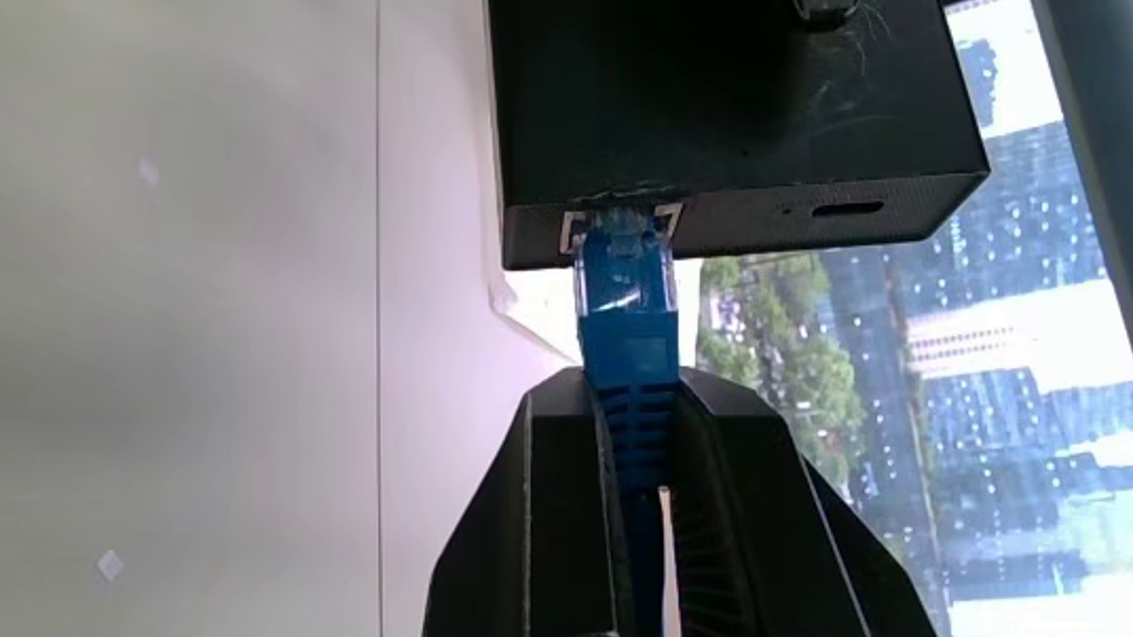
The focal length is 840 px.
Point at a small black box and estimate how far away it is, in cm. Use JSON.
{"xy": [658, 81], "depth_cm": 9.9}
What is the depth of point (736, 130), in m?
0.096
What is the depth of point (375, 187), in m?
0.332
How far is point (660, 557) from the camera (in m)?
0.087
